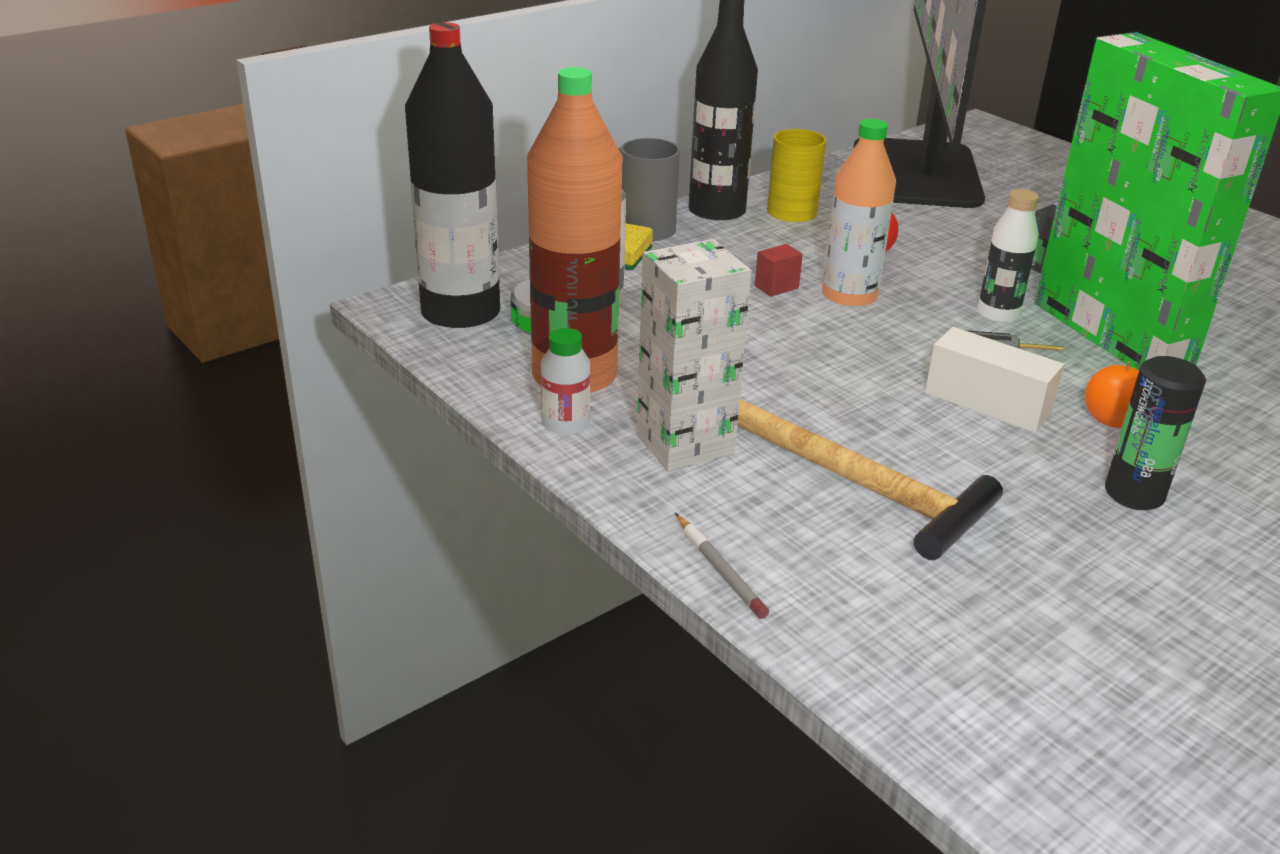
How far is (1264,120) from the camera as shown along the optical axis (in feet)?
3.735

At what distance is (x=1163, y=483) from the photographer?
1080 mm

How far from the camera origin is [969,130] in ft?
6.193

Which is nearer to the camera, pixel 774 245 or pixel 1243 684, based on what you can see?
pixel 1243 684

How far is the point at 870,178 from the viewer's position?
132.3cm

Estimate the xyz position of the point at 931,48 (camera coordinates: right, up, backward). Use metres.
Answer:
(0.392, 0.509, -1.654)

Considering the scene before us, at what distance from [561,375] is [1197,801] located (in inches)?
24.42

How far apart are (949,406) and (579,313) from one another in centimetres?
38.3

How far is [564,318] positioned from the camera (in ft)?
3.883

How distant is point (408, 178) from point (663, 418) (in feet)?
1.914

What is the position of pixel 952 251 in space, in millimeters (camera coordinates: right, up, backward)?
(389, 218, -1531)

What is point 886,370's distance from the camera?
4.225 feet

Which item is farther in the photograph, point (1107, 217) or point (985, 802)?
point (1107, 217)

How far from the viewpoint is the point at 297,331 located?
4.941 ft

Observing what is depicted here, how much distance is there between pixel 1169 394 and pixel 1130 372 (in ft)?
0.530

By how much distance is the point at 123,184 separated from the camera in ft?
11.944

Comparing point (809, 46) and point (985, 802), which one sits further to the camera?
point (809, 46)
